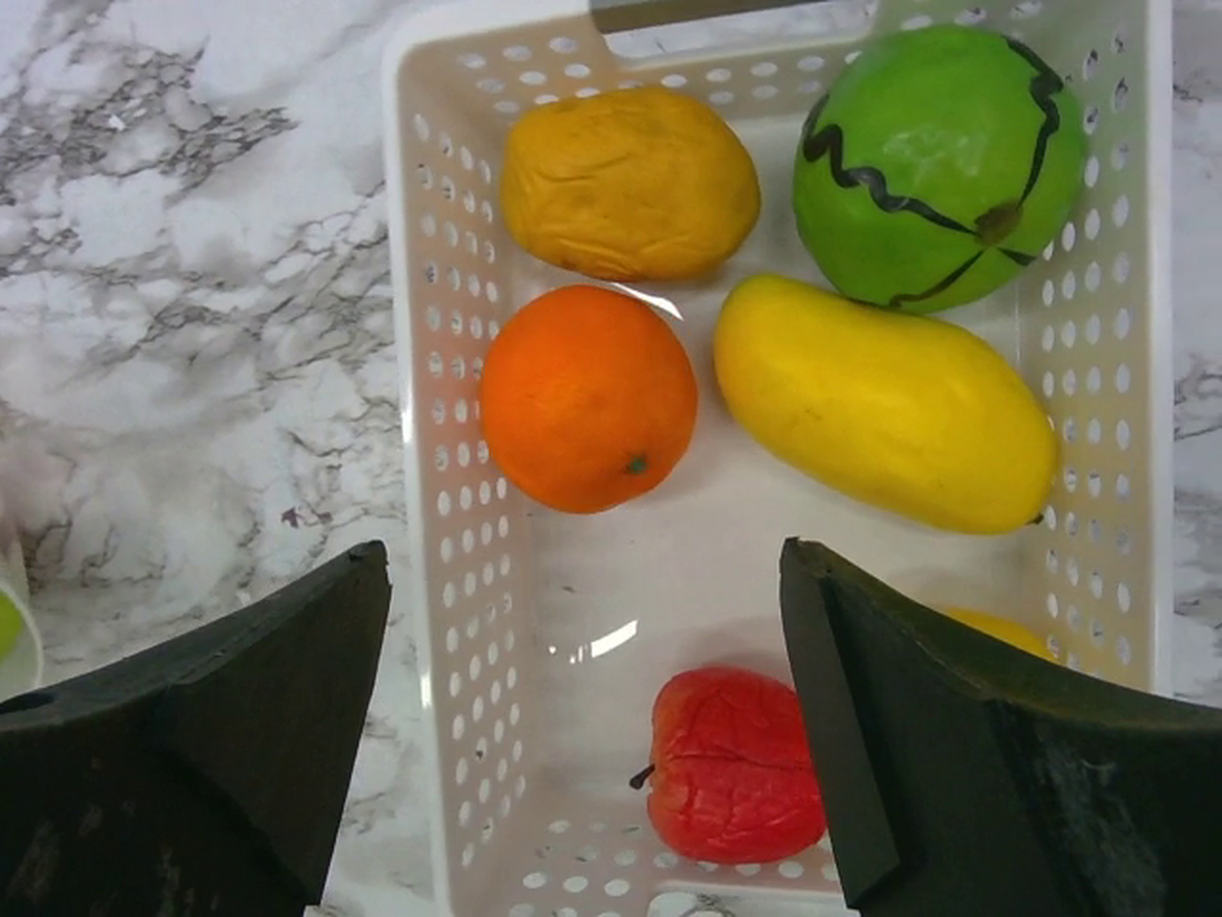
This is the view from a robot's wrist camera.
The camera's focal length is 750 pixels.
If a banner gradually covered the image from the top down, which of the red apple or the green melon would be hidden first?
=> The green melon.
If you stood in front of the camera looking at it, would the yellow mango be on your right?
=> No.
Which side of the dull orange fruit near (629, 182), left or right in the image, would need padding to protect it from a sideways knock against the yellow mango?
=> Right.
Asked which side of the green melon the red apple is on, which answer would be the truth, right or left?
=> Left.
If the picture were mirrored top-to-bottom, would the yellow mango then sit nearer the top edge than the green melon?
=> Yes.
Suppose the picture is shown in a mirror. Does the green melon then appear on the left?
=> Yes.
